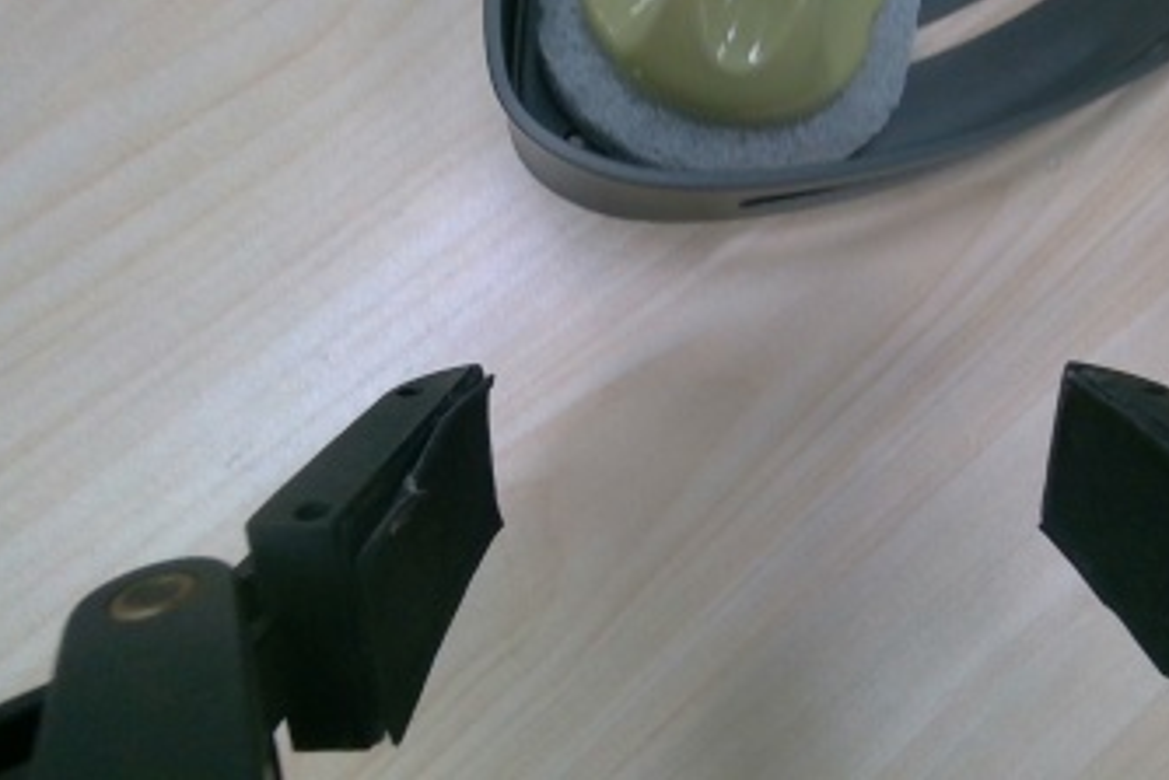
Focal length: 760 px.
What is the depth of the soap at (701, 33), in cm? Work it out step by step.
Actual size ≈ 5.4 cm
Endpoints: (593, 33), (869, 33)
Apparent size = 869 - 593 = 276 px
Distance from the camera = focal length * actual size / apparent size = 760 * 5.4 / 276 = 14.9 cm
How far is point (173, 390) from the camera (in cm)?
16.2
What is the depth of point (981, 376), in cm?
18.9
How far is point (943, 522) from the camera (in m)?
0.188
